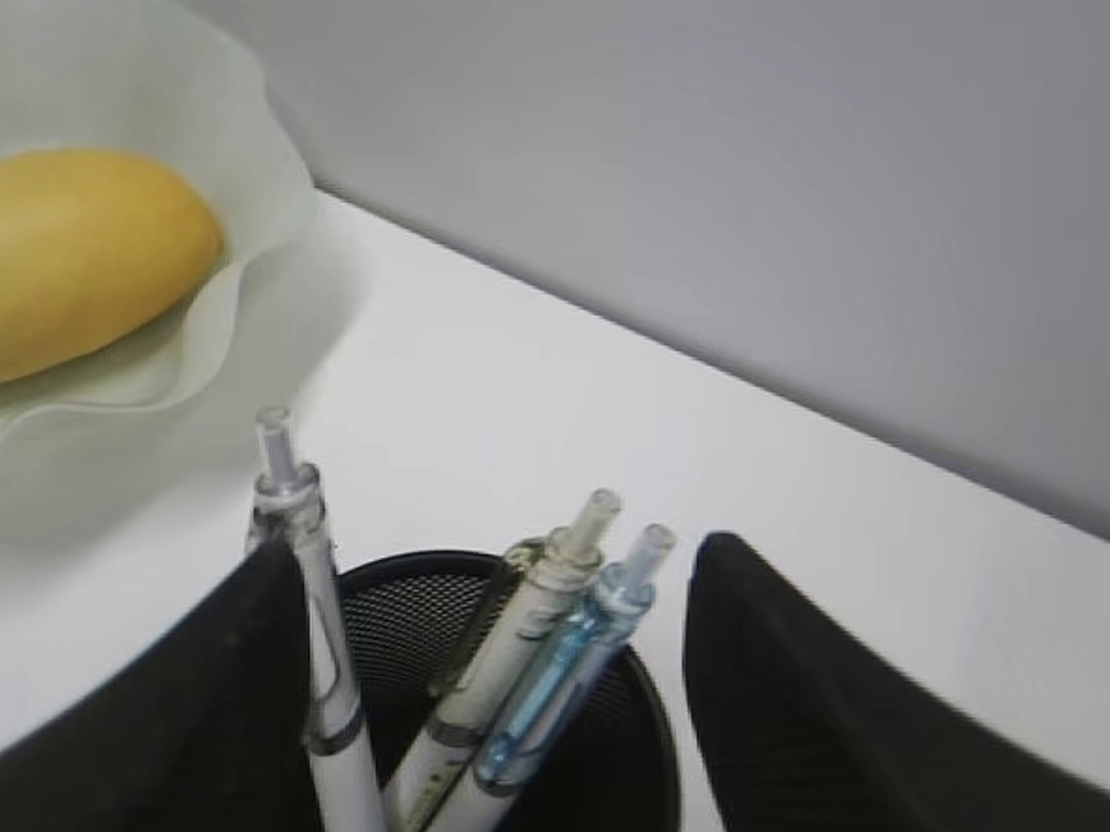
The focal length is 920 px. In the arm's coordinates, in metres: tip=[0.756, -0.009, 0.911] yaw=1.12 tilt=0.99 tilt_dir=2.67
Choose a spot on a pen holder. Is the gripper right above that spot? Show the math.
Pen holder: pixel (590, 831)
Where the gripper would land: (488, 723)
Gap right in the image ≈ 0.023 m
Gap up in the image ≈ -0.015 m
Image right, in the arm's axes = (cos(yaw), sin(yaw)) = (cos(1.12), sin(1.12)) = (0.436, 0.900)
Image up, in the arm's axes = (-sin(yaw), cos(yaw)) = (-0.900, 0.436)
Move = gap right * image right + gap up * image up = 0.023 * (0.436, 0.900) + (-0.015) * (-0.900, 0.436) = (0.024, 0.014) m
Target = tip + move = (0.756, -0.009) + (0.024, 0.014) = (0.780, 0.005) m
Distance to move = sqrt(0.024^2 + 0.014^2) = 0.028 m
Lined up (within 0.02 m)? 0.028 >= 0.02, so no
